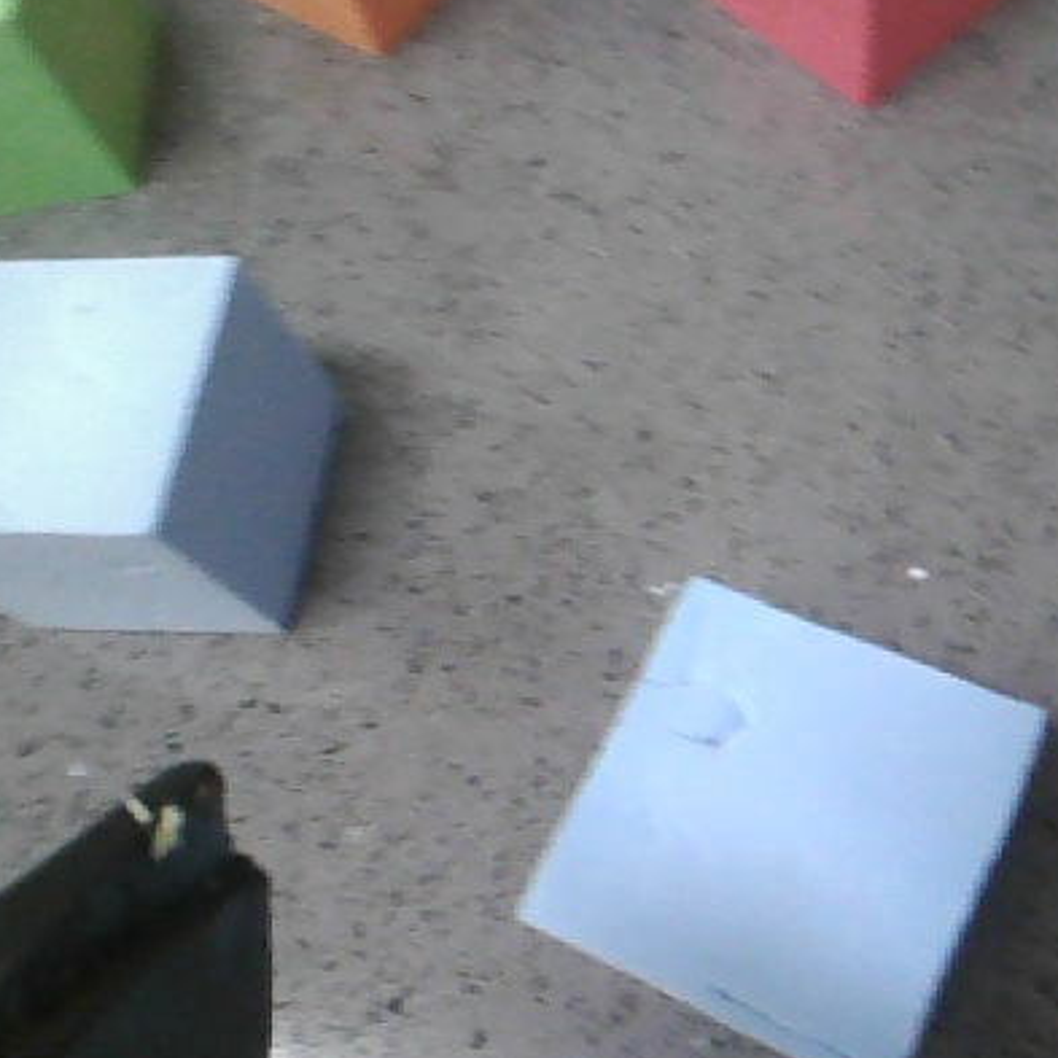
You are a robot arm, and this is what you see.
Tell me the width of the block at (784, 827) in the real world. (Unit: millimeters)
About 59 mm, judging by the image.

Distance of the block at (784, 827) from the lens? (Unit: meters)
0.198 m.

